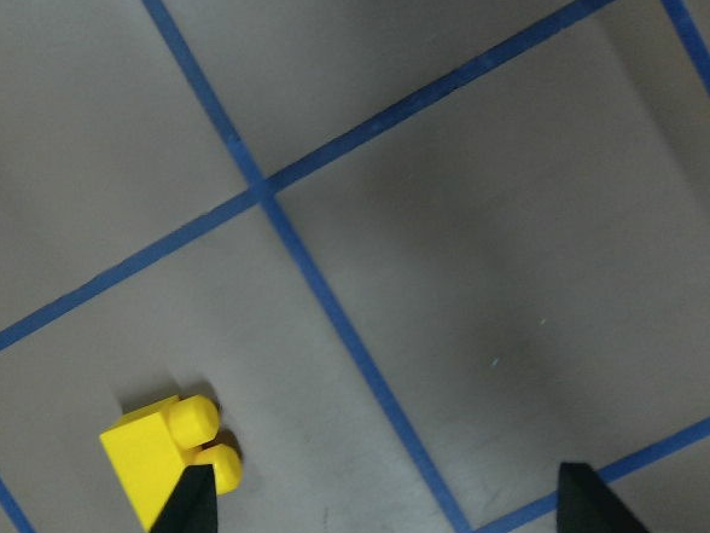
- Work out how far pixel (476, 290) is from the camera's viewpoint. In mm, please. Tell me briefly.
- The camera's distance to pixel (476, 290) comes out to 315 millimeters.
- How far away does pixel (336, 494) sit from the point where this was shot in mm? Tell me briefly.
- Pixel (336, 494) lies at roughly 331 millimeters from the camera.
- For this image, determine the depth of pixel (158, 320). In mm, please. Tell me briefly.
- The range from the camera to pixel (158, 320) is 323 millimeters.
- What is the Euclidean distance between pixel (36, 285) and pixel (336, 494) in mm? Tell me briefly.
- The distance from pixel (36, 285) to pixel (336, 494) is 214 millimeters.
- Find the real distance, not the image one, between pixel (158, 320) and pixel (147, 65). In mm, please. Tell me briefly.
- Pixel (158, 320) and pixel (147, 65) are 143 millimeters apart.
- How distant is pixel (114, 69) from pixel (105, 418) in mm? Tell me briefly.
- The 3D distance between pixel (105, 418) and pixel (114, 69) comes to 202 millimeters.
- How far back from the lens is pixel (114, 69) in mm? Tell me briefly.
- By my estimate, pixel (114, 69) is 309 millimeters from the camera.
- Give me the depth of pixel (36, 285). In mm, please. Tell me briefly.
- The scene depth at pixel (36, 285) is 324 millimeters.
